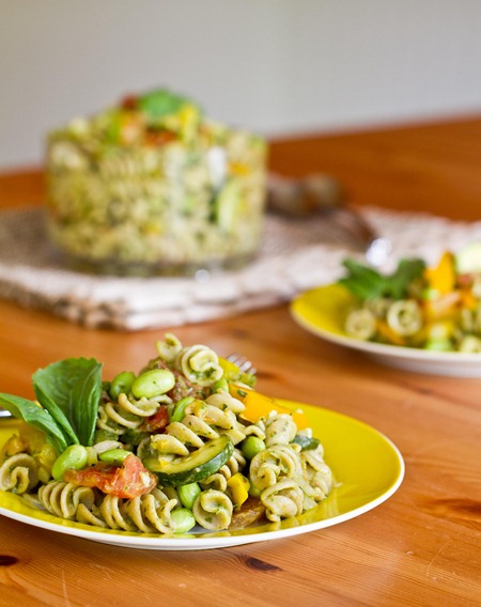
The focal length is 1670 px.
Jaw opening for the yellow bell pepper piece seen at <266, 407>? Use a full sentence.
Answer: The yellow bell pepper piece seen at <266, 407> is roughly 0.6 inches across.
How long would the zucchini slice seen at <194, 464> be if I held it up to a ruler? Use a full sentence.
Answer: The maximum extent of the zucchini slice seen at <194, 464> is roughly 1.4 inches.
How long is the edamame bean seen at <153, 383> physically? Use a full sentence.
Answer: The longest side of the edamame bean seen at <153, 383> is approximately 0.8 inches.
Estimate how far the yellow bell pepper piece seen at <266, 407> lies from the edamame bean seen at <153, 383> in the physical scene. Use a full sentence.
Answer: Measured in 3D, the distance from the edamame bean seen at <153, 383> to the yellow bell pepper piece seen at <266, 407> is 2.2 inches.
